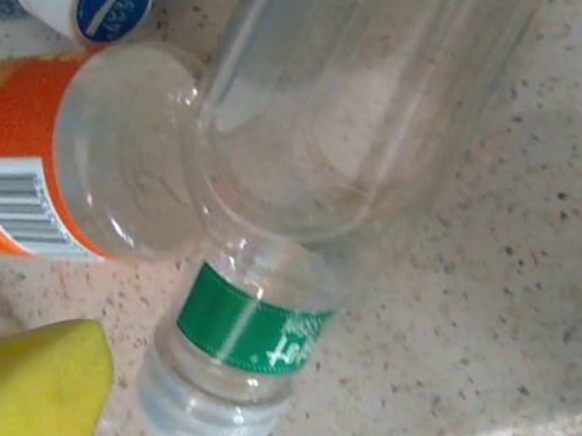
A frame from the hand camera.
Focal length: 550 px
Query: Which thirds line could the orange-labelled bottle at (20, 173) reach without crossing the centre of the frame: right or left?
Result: left
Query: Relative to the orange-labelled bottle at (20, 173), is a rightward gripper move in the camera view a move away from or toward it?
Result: away from
